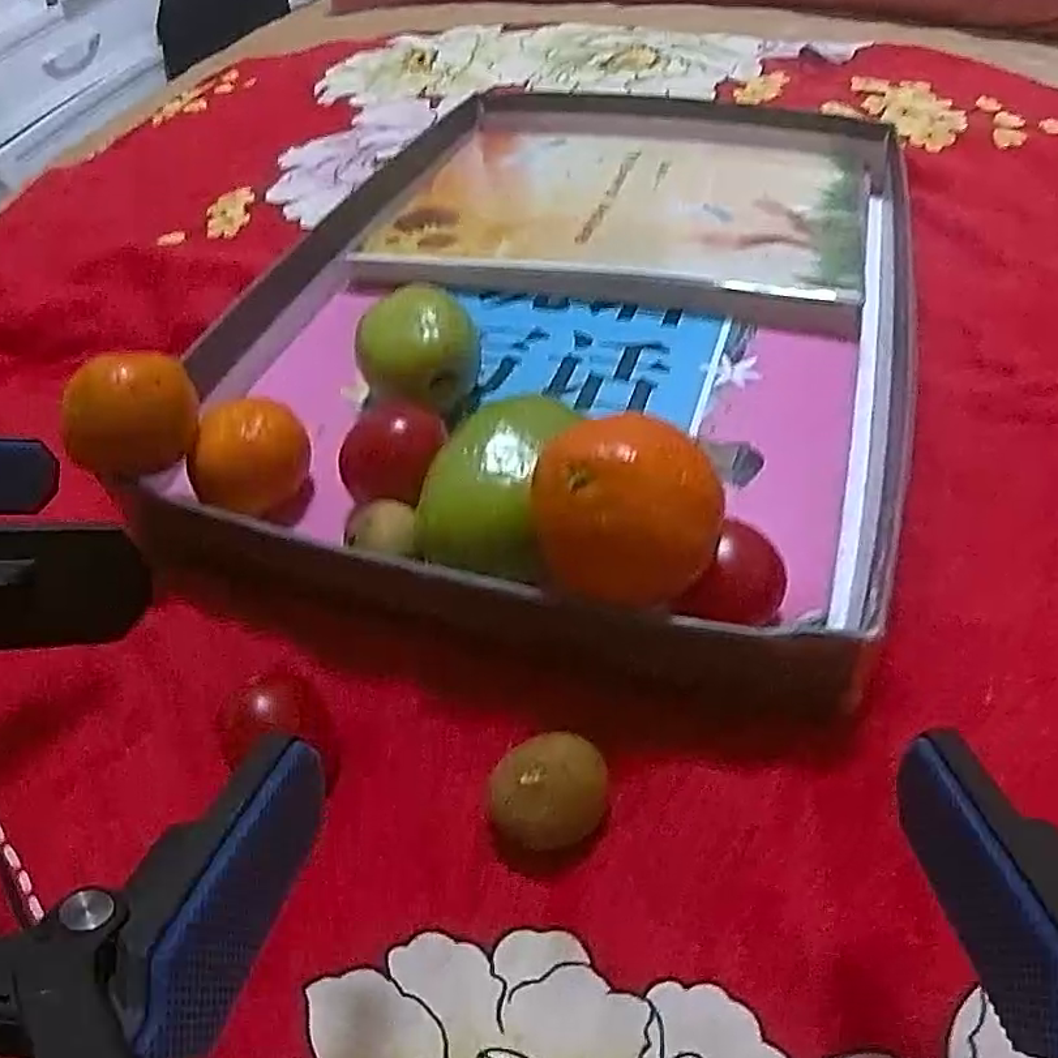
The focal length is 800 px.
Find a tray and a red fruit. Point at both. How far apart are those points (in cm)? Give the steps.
Tray: pixel (802, 315), depth ≈ 27.3 cm
Red fruit: pixel (389, 450), depth ≈ 20.9 cm
Difference across the image ≈ 13.8 cm
Depth difference = 27.3 - 20.9 = 6.4 cm
Straight-line distance = √(difference across the image² + depth difference²) = √(13.8² + 6.4²) = 15.2 cm
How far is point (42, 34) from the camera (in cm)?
95.0
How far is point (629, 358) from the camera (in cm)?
26.7
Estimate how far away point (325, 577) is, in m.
0.196
